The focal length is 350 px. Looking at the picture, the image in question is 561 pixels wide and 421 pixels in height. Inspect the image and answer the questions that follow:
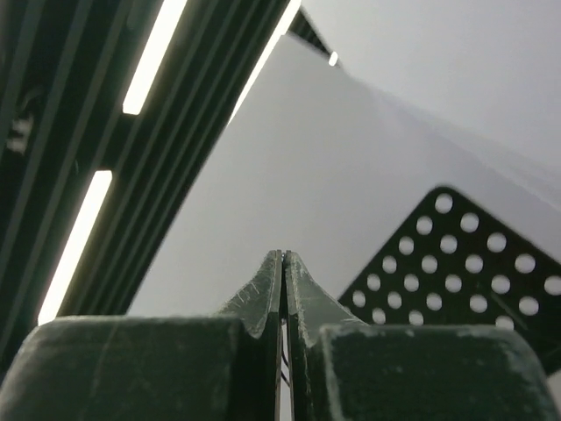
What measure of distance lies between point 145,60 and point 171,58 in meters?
0.214

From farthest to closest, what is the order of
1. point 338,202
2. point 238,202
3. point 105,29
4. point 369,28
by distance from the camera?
point 105,29
point 238,202
point 338,202
point 369,28

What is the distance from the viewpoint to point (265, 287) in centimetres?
9.8

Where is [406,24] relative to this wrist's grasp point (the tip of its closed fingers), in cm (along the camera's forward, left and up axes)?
(26.3, -14.5, 24.8)

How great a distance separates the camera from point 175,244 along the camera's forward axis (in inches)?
40.00

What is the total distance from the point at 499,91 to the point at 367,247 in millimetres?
459

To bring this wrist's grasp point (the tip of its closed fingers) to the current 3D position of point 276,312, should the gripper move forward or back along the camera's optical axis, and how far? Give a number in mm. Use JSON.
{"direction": "back", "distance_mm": 68}

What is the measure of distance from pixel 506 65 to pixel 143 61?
2774 millimetres

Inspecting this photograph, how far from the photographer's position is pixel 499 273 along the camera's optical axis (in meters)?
0.469

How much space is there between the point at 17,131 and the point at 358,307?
2841mm

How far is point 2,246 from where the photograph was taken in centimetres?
274.2

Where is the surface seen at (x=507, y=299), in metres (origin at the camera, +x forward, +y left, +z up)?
(0.469, -0.303, -0.115)

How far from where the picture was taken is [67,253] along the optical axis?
3076 mm

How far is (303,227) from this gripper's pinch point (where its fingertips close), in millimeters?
705

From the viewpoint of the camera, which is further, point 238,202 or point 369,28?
point 238,202

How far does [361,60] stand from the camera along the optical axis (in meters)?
0.625

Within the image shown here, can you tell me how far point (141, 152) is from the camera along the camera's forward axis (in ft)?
9.682

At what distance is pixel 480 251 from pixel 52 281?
364.7 cm

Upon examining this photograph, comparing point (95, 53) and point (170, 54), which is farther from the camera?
point (170, 54)

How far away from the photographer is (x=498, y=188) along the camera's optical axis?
68.0 cm

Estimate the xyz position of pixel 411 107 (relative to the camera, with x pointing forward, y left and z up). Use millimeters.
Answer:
(665, -241, 210)

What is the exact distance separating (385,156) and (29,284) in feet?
11.353

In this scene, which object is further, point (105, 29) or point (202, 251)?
point (105, 29)

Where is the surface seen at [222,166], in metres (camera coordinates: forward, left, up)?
(0.936, 0.176, 0.134)

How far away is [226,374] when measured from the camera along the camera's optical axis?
35mm

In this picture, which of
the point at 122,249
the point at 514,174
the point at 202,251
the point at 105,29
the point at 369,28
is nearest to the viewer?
the point at 369,28

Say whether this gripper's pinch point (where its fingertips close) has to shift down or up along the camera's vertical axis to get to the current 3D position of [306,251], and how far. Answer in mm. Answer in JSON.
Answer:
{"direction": "down", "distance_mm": 70}
